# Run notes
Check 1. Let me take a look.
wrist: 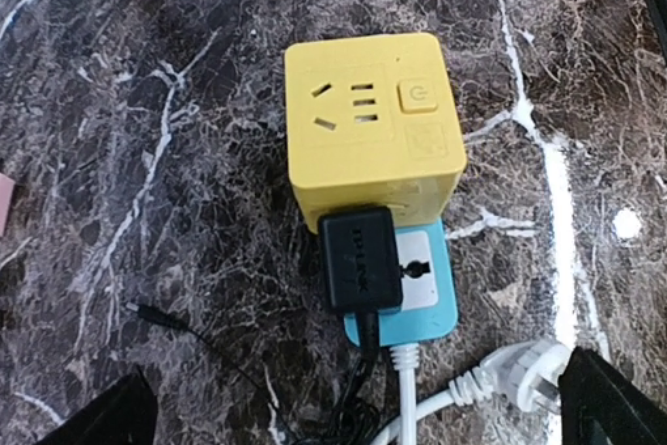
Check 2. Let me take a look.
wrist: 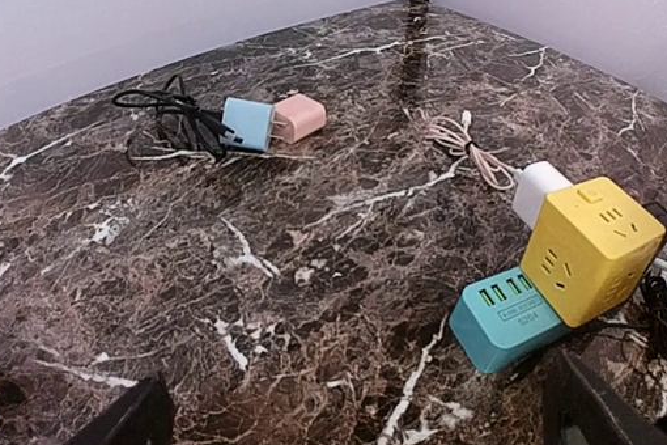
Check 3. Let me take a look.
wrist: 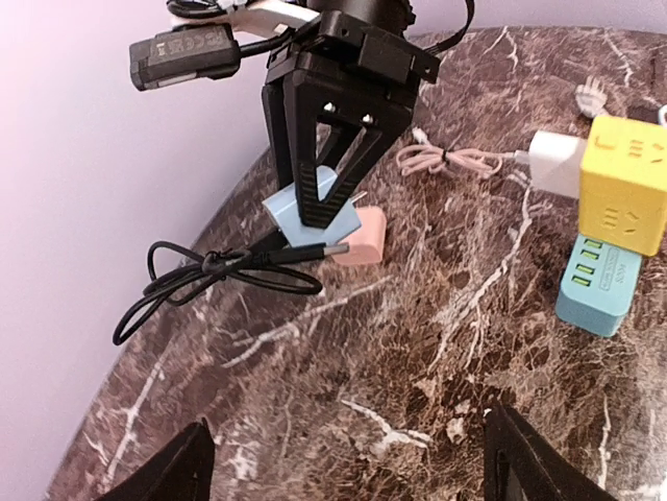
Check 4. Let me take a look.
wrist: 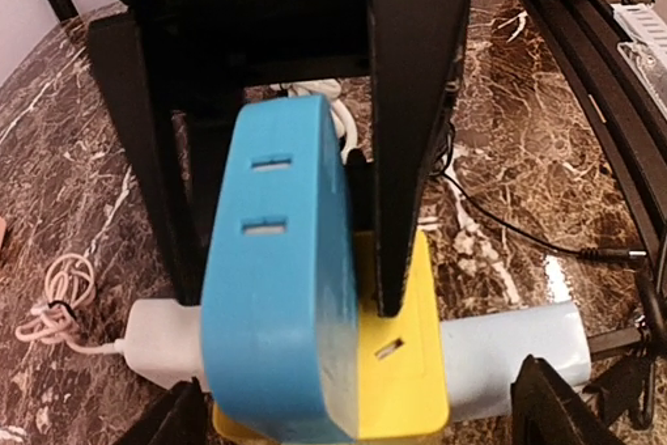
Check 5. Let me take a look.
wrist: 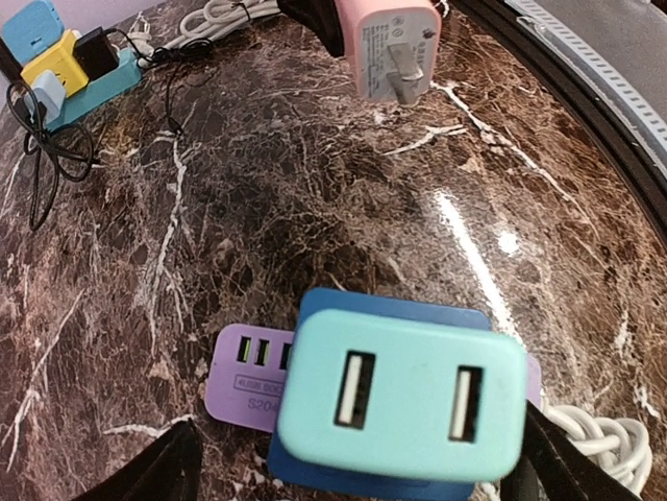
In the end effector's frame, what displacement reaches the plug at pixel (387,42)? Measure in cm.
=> 1.6cm to the right, 10.6cm up, 4.7cm forward
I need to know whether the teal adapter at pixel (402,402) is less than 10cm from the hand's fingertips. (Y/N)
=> Y
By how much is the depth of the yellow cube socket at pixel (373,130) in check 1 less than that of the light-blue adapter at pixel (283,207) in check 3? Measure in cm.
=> 4.4cm
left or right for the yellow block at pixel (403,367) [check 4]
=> right
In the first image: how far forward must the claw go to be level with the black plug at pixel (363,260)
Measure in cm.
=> 5.8cm
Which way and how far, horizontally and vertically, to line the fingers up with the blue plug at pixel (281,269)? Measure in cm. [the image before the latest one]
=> 0.9cm to the left, 4.9cm up
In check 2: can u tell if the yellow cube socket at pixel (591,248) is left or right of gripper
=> right
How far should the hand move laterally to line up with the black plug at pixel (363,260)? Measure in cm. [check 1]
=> 0.8cm to the right
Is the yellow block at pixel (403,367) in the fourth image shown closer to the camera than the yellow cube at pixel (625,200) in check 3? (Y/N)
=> Y
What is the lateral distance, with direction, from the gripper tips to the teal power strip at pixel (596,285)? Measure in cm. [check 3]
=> 16.4cm to the right
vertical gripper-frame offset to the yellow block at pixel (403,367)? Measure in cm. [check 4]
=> 0.3cm up
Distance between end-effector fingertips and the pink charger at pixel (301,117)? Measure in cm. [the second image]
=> 33.5cm
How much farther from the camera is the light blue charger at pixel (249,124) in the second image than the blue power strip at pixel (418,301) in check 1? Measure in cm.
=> 20.5cm
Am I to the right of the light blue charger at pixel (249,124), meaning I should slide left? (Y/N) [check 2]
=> Y
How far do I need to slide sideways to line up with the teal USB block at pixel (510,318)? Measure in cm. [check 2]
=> 10.3cm to the right
